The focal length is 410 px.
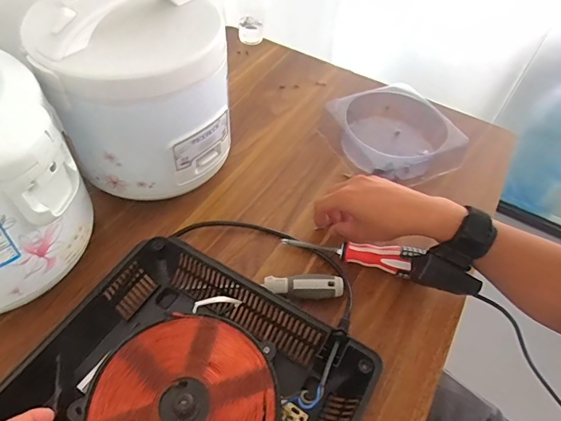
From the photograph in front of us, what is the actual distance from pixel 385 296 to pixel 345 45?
133.3 cm

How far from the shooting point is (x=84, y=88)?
1.298 ft

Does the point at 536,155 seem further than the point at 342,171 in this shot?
Yes

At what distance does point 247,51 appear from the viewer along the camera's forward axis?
0.821m

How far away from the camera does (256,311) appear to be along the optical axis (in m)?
0.423

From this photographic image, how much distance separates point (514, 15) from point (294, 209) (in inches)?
38.07

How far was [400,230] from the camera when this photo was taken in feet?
1.424

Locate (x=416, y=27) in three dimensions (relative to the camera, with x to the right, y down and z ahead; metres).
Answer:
(0.444, -0.596, 1.326)

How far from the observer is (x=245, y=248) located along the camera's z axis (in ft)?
1.653

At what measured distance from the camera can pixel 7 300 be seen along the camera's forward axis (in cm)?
39.5

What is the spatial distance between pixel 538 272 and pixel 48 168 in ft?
1.548

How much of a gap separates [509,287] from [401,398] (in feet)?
0.533

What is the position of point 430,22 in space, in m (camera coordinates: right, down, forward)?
(0.471, -0.588, 1.278)

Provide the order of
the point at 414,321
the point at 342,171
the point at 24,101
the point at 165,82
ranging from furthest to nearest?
1. the point at 342,171
2. the point at 414,321
3. the point at 165,82
4. the point at 24,101

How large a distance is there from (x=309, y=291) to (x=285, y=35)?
140.6cm

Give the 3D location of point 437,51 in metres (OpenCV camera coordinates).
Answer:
(0.551, -0.559, 1.431)

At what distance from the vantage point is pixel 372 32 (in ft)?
4.755

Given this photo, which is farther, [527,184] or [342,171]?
[527,184]

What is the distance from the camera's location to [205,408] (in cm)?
34.4

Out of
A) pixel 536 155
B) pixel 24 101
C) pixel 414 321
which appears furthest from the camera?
pixel 536 155

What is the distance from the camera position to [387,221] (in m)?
0.435

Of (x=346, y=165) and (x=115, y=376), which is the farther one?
(x=346, y=165)

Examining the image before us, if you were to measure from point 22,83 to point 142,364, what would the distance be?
0.874 ft
